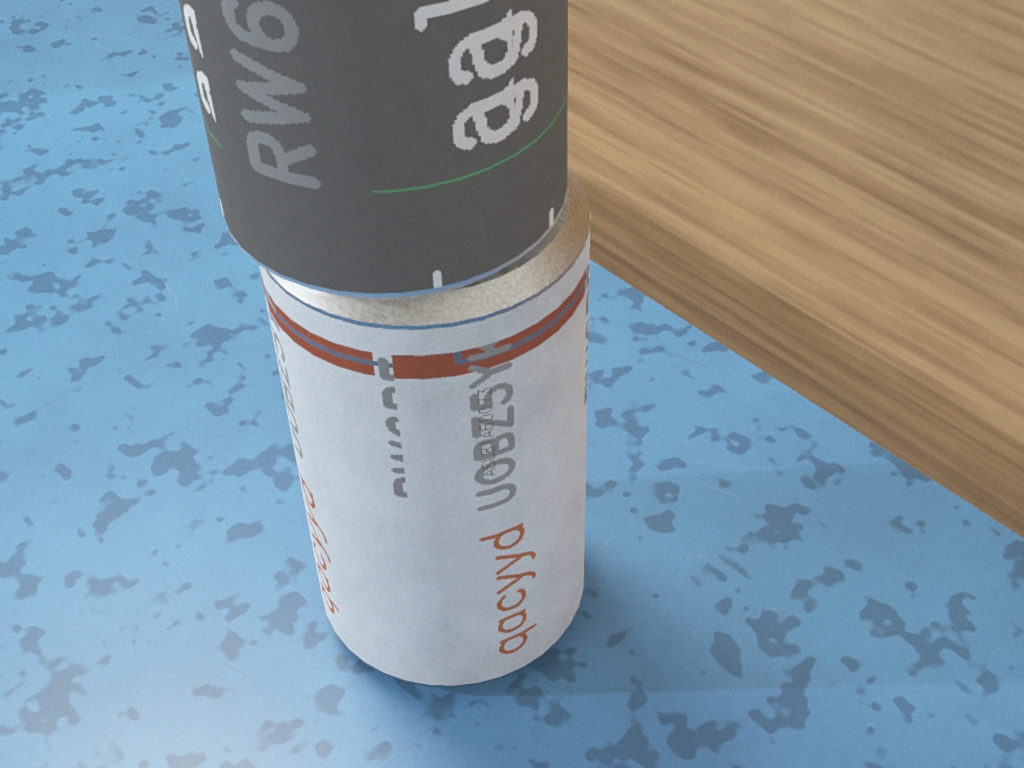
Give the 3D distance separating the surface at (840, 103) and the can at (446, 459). 20.2 centimetres
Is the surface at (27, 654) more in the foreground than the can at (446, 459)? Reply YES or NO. NO
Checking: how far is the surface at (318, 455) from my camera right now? 29.2 centimetres
